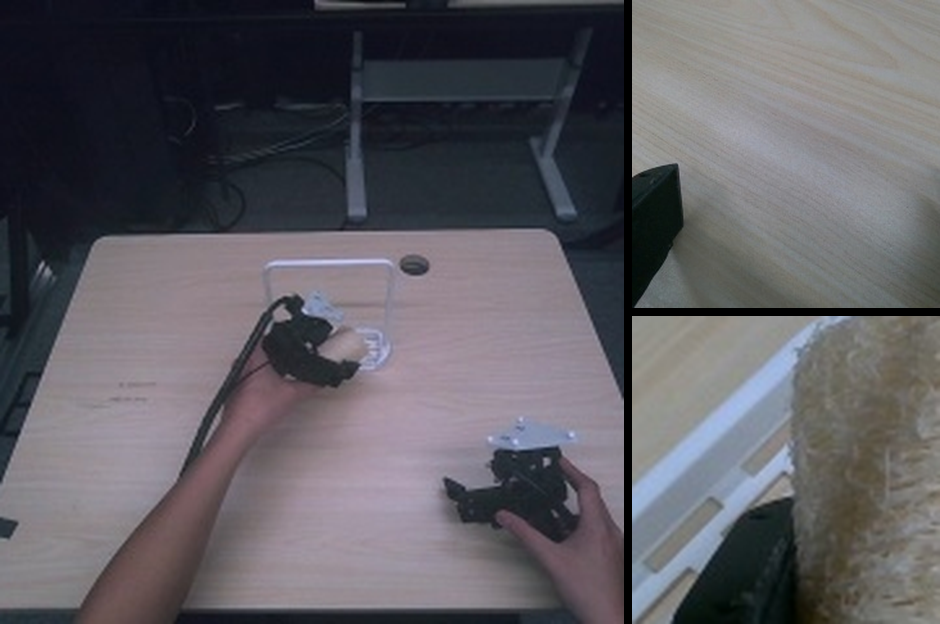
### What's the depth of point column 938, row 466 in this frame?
Around 2.6in

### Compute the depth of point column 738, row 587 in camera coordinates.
Around 3.0in

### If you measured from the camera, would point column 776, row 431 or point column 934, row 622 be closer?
Point column 934, row 622

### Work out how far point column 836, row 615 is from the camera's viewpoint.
Around 2.7in

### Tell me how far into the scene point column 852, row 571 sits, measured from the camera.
Around 2.7in

